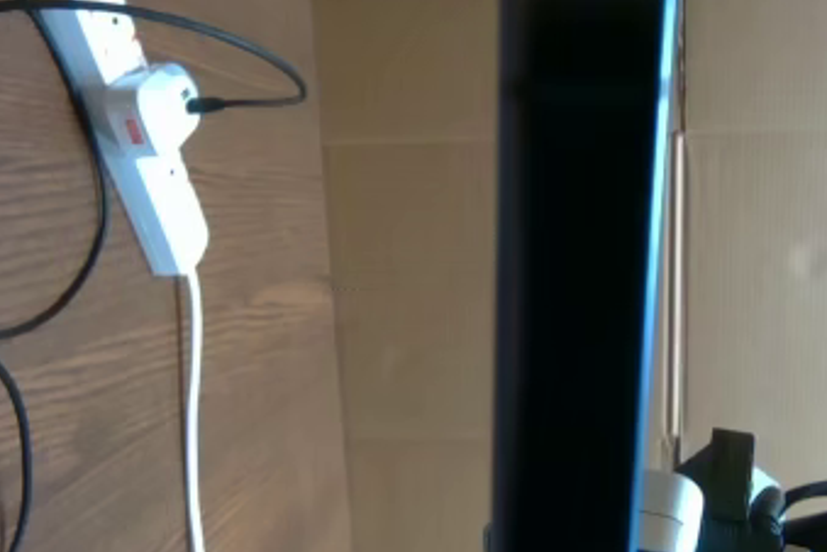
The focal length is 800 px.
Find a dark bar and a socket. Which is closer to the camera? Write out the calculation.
Dark bar: pixel (579, 282), depth ≈ 5.3 cm
Socket: pixel (140, 147), depth ≈ 51.5 cm
Comparison: 5.3 < 51.5
Closer: dark bar
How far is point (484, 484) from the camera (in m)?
1.075
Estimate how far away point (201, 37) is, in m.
0.687
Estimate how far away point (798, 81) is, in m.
0.953
